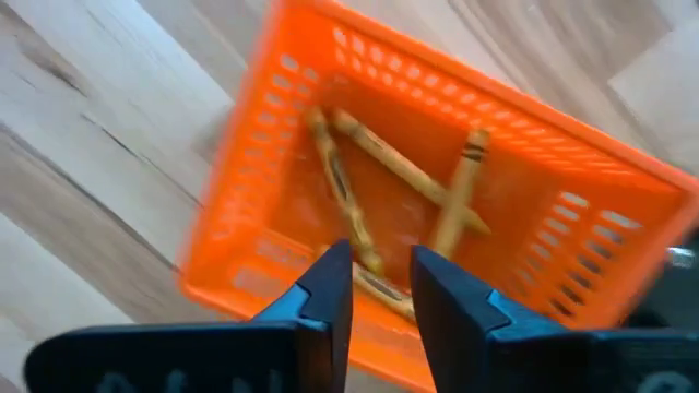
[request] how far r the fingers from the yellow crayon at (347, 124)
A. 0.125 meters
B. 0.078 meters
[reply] B. 0.078 meters
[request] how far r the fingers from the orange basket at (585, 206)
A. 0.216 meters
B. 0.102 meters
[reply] B. 0.102 meters
